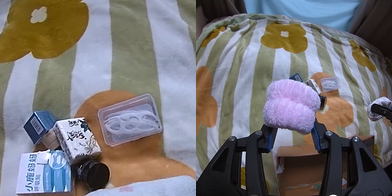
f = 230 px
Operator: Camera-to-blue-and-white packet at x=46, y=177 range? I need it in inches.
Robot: 11.5 inches.
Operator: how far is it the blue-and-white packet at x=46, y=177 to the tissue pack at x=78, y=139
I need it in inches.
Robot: 2.7 inches.
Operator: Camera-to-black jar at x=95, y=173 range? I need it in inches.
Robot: 10.9 inches.
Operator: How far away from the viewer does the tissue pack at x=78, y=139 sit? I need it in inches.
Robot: 11.9 inches.
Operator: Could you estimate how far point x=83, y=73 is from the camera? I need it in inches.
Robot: 14.8 inches.
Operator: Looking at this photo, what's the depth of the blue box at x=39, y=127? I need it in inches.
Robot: 13.2 inches.
